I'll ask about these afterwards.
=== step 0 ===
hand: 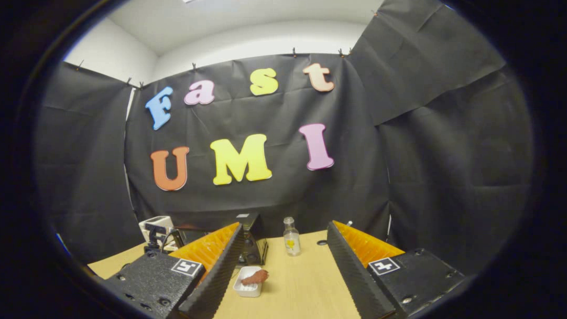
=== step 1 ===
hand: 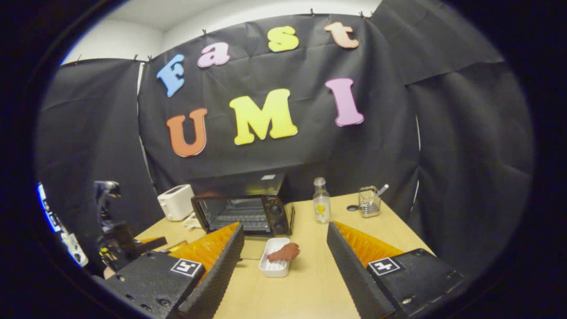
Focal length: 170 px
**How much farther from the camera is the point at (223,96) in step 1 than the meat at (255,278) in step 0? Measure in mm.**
511 millimeters

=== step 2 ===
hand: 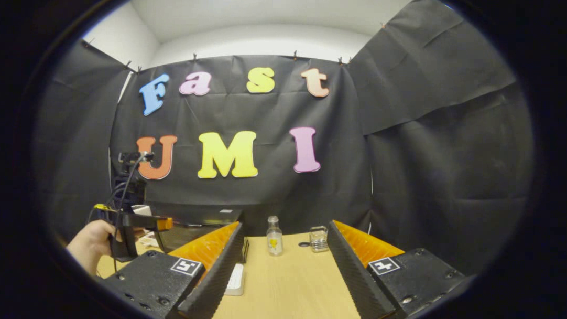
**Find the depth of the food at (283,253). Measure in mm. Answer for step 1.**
about 370 millimeters

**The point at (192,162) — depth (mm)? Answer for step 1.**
about 951 millimeters

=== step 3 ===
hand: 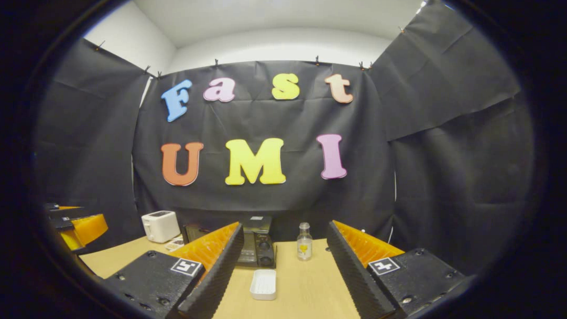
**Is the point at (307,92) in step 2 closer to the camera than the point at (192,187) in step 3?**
no

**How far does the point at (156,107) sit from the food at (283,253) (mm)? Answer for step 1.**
about 1239 millimeters

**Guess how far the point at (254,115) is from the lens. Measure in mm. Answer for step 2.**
about 1000 millimeters

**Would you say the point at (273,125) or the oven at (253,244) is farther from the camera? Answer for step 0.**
the point at (273,125)

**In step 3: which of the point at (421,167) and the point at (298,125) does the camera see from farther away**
the point at (298,125)

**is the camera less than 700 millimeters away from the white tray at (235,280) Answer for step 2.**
yes

